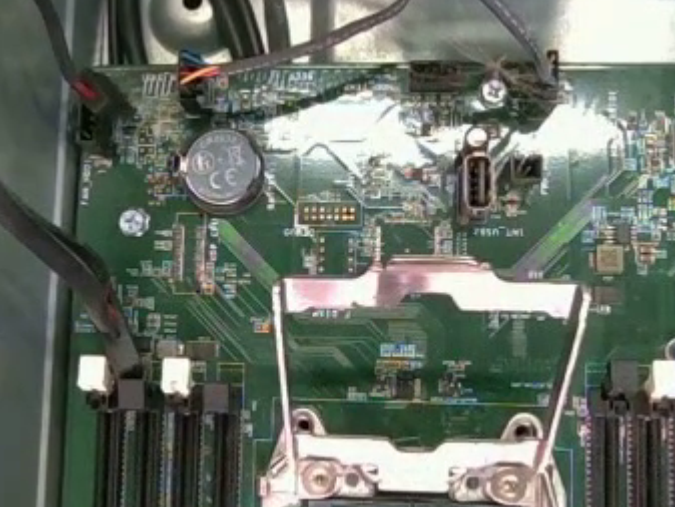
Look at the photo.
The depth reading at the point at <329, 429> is 0.201 metres.
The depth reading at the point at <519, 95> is 0.205 metres.
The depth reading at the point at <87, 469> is 0.201 metres.
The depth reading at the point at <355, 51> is 0.229 metres.
